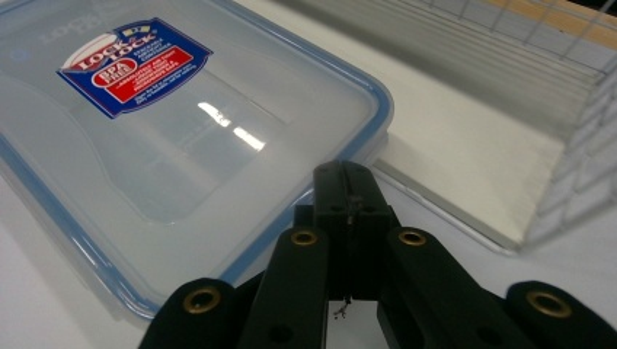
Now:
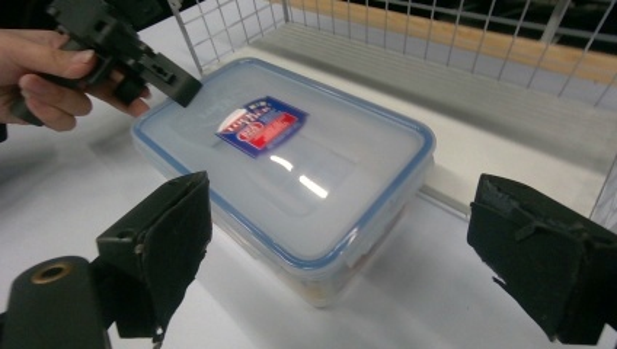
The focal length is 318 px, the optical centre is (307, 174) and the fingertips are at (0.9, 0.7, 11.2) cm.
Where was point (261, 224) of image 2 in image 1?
[100, 234]
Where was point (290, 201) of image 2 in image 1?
[156, 194]
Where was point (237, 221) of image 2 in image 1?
[63, 229]
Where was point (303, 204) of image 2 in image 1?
[177, 199]
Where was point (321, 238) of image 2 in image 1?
[198, 261]
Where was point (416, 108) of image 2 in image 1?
[361, 48]
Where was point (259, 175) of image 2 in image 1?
[114, 147]
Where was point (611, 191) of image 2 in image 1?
[571, 162]
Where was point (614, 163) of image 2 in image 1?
[575, 129]
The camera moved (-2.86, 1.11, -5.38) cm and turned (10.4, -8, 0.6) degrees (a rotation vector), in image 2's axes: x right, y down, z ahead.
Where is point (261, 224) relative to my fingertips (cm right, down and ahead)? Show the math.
Same point in image 1: (100, 234)
Lens distortion: small
Without the rotation = (100, 234) rotated by (-10.4, 8, -0.6) degrees = (151, 291)
Disparity in x = 151 - 261 = -110 px
Pixels from centre = 151 - 307 = -156 px
Depth = (focal length * move right - pixels from centre * move ahead) / disparity = (318 * (-2.86) - (-156) * (-5.38)) / (-110) = (-909.48 - 839.28) / (-110) = -1748.76 / (-110) = 15.9 cm
Right of the camera = (x - centre x) * depth / focal length = (261 - 307) * 15.9 / 318 = -2.3 cm
Down from the camera = (y - centre y) * depth / focal length = (224 - 174) * 15.9 / 318 = 2.5 cm
From the fingertips = (right, down, depth) - fingertips = (-2.3, 2.5, 15.9) - (0.9, 0.7, 11.2) = (-3.2, 1.8, 4.7) cm
Between the fingers? no
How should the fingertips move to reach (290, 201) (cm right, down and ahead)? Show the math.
Same point in image 1: (156, 194)
Lens distortion: small
Without the rotation = (156, 194) rotated by (-10.4, 8, -0.6) degrees = (205, 252)
Disparity in x = 205 - 290 = -85 px
Pixels from centre = 205 - 307 = -102 px
Depth = (focal length * move right - pixels from centre * move ahead) / disparity = (318 * (-2.86) - (-102) * (-5.38)) / (-85) = (-909.48 - 548.76) / (-85) = -1458.24 / (-85) = 17.2 cm
Right of the camera = (x - centre x) * depth / focal length = (290 - 307) * 17.2 / 318 = -0.9 cm
Down from the camera = (y - centre y) * depth / focal length = (201 - 174) * 17.2 / 318 = 1.5 cm
From the fingertips = (right, down, depth) - fingertips = (-0.9, 1.5, 17.2) - (0.9, 0.7, 11.2) = (-1.8, 0.8, 6.0) cm
Between the fingers? no
